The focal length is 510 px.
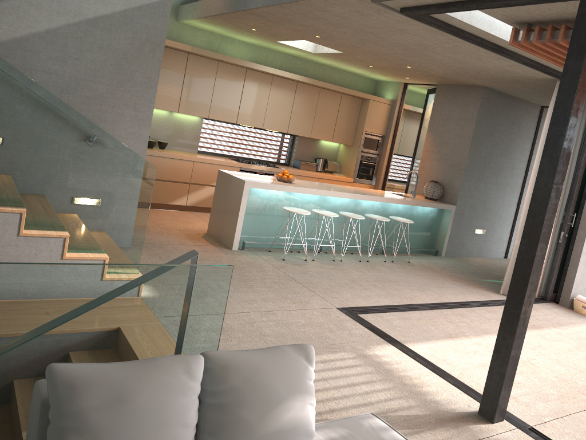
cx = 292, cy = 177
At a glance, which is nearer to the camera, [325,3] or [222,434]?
[222,434]

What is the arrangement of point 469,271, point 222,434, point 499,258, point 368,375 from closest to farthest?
point 222,434 → point 368,375 → point 469,271 → point 499,258

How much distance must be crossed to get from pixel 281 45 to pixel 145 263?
461 centimetres

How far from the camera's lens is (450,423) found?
10.7 feet

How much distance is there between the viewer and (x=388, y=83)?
33.8ft

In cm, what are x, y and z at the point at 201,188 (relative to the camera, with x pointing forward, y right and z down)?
(823, -149, 18)

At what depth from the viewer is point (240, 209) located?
6.34 m

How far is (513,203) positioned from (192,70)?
20.7 ft

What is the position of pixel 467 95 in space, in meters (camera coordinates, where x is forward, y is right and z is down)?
(8.66, 3.00, -1.40)

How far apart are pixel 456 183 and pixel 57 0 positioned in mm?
6592

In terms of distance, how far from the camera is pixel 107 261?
13.5 feet

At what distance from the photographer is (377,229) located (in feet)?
26.1

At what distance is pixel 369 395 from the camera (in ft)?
11.2

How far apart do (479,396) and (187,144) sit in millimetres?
6212

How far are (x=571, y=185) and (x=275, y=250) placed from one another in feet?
13.9

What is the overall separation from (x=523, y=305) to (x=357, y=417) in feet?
4.94

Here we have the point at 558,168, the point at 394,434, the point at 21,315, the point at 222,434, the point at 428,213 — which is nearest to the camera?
the point at 222,434

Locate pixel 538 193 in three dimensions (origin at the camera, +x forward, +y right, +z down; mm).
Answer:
(3285, 1597, 107)

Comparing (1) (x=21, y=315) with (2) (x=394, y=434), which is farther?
(2) (x=394, y=434)

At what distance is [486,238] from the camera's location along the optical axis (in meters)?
9.26

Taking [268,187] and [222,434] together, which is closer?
[222,434]

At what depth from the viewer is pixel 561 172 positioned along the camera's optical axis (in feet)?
10.6

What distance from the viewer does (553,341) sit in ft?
17.7
